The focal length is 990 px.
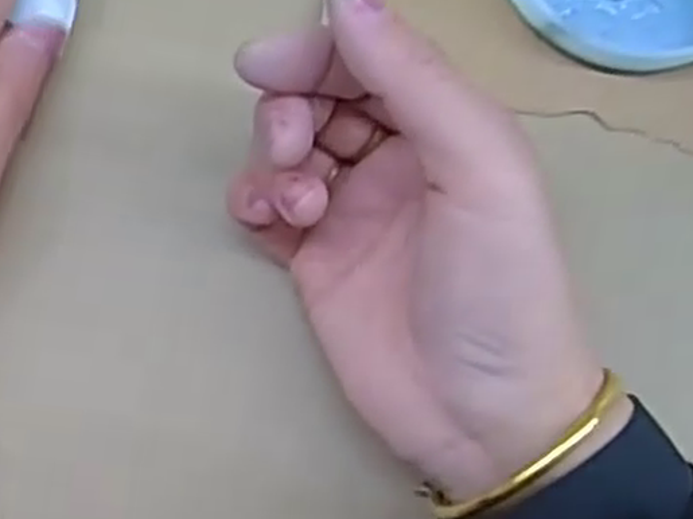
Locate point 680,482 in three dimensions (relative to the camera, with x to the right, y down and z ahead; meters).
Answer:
(0.090, 0.061, 0.273)

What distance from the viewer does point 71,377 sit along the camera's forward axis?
32.7 cm

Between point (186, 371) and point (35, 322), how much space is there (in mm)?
54

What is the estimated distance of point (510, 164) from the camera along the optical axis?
24.8 centimetres

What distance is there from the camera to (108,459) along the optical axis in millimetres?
323

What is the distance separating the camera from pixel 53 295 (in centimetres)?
33.2

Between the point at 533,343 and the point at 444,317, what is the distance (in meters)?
0.023

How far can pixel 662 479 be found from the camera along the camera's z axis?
10.67 inches

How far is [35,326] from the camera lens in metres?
0.329

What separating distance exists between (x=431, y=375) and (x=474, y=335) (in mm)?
19

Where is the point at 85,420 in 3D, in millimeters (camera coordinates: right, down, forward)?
(-87, 54, 325)

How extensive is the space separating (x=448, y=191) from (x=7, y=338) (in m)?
0.163

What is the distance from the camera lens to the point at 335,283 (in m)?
0.307

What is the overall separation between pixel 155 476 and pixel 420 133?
149 millimetres

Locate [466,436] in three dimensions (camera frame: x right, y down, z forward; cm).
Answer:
(3.2, 4.8, 26.7)

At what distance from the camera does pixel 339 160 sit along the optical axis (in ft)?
1.024

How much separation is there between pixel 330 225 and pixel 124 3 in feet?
0.379

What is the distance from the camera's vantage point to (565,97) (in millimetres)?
353
